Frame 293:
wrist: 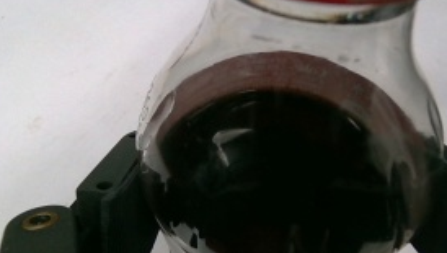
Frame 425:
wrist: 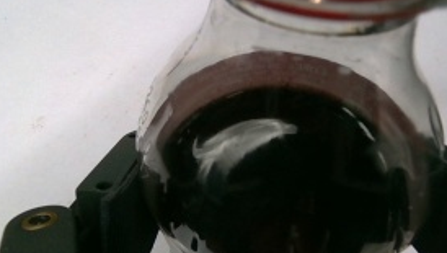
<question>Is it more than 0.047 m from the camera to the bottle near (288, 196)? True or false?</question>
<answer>true</answer>
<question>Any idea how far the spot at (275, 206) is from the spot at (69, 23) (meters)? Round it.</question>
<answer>I get 0.28 m.</answer>
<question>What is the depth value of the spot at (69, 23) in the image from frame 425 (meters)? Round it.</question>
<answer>Maybe 0.29 m.</answer>
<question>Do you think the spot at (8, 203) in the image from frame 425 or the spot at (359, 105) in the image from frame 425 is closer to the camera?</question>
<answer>the spot at (359, 105) in the image from frame 425</answer>
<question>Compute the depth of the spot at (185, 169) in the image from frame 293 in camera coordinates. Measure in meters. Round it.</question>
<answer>Looks like 0.07 m.</answer>
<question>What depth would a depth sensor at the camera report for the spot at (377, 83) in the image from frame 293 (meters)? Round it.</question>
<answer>Depth: 0.06 m.</answer>
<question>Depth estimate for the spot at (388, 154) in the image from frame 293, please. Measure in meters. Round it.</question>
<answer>About 0.07 m.</answer>
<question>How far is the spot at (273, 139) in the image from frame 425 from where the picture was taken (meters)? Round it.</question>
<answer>Estimated at 0.06 m.</answer>
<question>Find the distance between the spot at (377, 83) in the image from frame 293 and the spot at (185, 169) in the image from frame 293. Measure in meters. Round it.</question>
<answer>It comes to 0.04 m.</answer>
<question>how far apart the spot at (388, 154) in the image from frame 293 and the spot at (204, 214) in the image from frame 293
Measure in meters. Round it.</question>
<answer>Close to 0.04 m.</answer>
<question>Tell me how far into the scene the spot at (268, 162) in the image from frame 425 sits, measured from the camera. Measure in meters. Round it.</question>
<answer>Maybe 0.06 m.</answer>
